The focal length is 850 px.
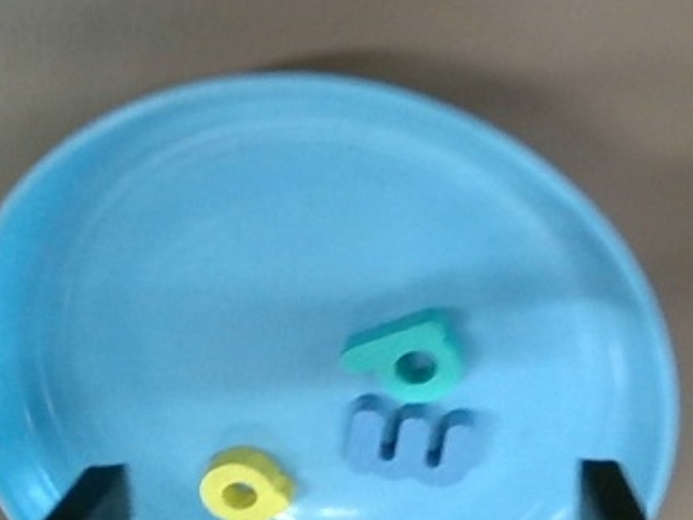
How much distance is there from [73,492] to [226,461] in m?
0.123

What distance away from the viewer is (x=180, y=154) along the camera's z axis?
22.4 centimetres

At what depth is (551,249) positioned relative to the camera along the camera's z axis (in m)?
0.223

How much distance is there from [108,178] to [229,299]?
0.159ft

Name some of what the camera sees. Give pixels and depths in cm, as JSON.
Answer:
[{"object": "blue plate", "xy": [143, 266], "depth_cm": 24.5}]

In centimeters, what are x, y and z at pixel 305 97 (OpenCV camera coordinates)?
(-1.0, -4.0, 20.6)

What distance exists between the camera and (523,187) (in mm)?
212

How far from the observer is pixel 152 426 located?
0.885 feet

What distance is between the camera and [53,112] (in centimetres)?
23.5

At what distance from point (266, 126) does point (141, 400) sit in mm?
99

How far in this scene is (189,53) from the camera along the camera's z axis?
0.728 feet

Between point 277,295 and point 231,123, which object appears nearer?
point 231,123

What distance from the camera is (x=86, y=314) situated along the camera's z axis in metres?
0.251

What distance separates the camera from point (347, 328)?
0.248m

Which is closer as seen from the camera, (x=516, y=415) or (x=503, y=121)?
(x=503, y=121)

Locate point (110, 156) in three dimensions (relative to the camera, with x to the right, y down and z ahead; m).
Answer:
(-0.060, -0.027, 0.221)

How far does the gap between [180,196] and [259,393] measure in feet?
0.217

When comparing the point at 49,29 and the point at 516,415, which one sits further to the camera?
the point at 516,415
